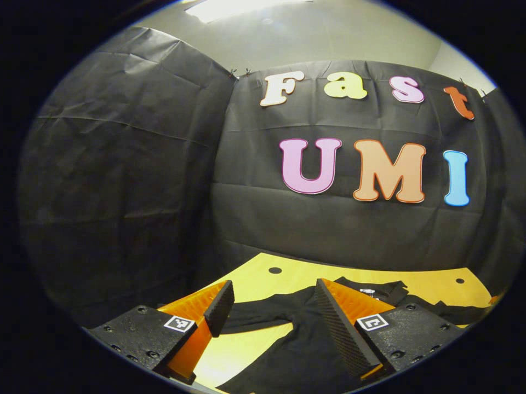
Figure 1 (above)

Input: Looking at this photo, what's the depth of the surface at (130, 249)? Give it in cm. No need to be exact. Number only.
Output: 46
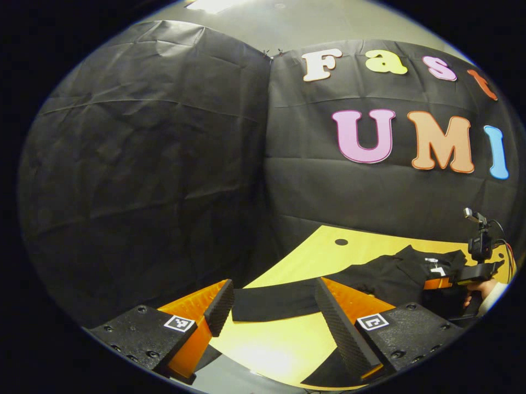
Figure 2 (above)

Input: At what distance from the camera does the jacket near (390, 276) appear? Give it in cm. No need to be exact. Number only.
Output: 30
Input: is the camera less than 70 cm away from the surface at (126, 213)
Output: Yes
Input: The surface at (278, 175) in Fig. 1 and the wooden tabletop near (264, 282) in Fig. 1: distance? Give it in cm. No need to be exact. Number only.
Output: 56
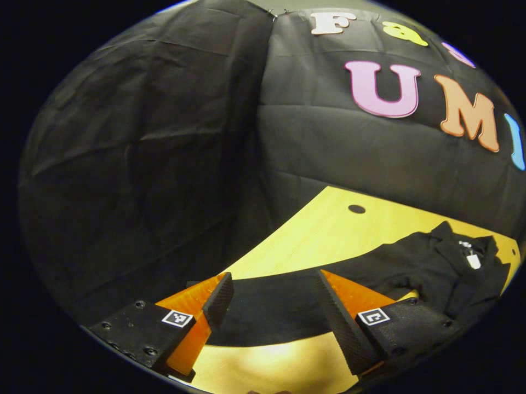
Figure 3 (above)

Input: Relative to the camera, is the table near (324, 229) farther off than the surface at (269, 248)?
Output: Yes
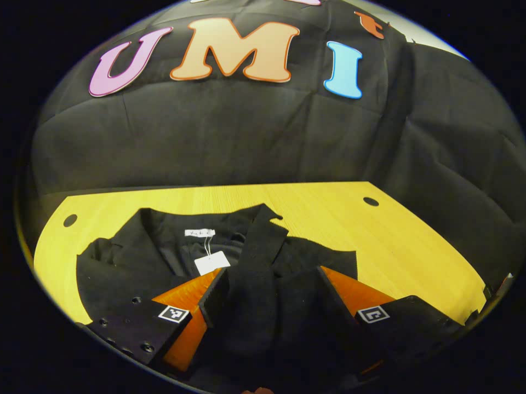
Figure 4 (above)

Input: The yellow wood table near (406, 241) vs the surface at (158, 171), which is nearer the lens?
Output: yellow wood table near (406, 241)
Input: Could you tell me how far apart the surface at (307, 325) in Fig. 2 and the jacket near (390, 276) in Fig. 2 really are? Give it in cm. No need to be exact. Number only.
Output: 25
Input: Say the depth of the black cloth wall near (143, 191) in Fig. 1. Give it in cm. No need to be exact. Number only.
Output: 54
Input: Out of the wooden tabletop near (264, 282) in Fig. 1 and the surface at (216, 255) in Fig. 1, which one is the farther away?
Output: surface at (216, 255) in Fig. 1
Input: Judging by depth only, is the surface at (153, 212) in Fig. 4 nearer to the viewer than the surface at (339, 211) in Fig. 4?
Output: Yes
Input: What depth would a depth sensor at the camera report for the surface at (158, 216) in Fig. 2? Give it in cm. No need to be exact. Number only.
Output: 45
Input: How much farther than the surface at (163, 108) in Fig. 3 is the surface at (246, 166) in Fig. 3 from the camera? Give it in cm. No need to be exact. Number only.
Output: 39
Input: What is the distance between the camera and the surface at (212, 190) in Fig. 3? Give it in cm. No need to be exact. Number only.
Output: 56
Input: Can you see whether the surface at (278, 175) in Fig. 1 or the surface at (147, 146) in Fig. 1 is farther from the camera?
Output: surface at (278, 175) in Fig. 1
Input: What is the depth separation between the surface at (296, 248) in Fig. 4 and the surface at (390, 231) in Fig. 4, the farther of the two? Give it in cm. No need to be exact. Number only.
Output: 8
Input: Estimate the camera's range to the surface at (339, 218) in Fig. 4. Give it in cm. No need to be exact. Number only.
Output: 36
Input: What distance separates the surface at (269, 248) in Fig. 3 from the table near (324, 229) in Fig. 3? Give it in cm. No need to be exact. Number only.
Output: 12
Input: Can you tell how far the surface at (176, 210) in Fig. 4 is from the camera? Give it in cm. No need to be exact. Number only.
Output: 32
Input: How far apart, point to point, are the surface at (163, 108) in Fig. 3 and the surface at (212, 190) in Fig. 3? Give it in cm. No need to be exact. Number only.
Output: 34
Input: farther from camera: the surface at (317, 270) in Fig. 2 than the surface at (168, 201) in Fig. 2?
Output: No
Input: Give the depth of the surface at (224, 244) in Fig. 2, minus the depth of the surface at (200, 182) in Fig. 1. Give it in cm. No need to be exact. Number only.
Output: -17
